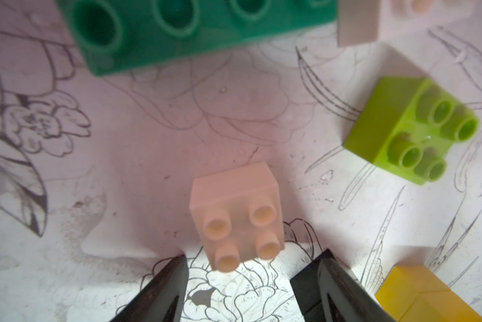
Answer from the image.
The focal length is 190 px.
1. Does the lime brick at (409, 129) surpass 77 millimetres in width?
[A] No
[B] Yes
A
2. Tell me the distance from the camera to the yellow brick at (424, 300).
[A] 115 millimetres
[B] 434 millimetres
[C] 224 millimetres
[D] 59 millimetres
A
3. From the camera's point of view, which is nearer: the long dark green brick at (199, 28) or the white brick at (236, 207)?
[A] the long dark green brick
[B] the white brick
A
